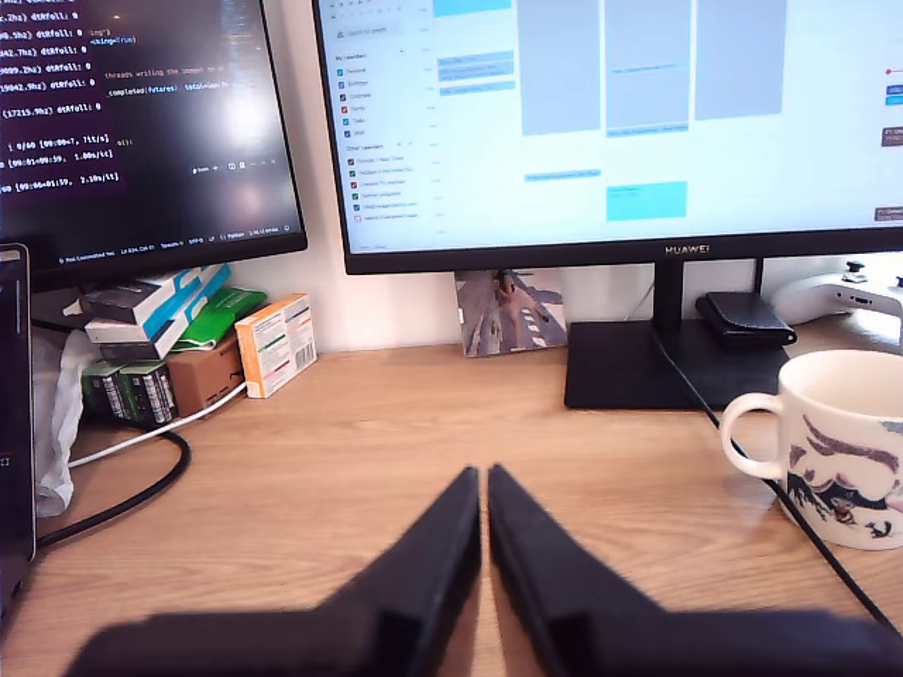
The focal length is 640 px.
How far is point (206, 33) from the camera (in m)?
0.544
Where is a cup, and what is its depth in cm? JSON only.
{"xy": [834, 444], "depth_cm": 32.9}
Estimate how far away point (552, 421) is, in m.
0.488
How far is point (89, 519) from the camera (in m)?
0.439
